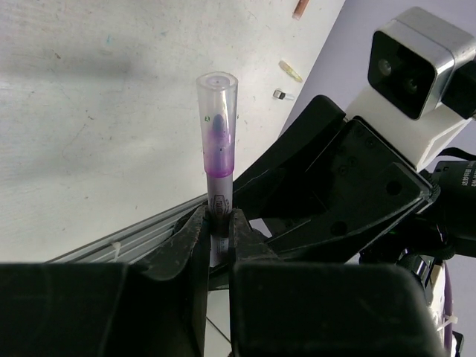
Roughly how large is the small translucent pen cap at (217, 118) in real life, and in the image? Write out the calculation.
Actual size ≈ 3.9 cm
Endpoints: (217, 72), (217, 177)
Size in the image = 177 - 72 = 105 px
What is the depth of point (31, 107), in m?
0.195
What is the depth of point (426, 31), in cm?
13.4
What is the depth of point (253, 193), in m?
0.182
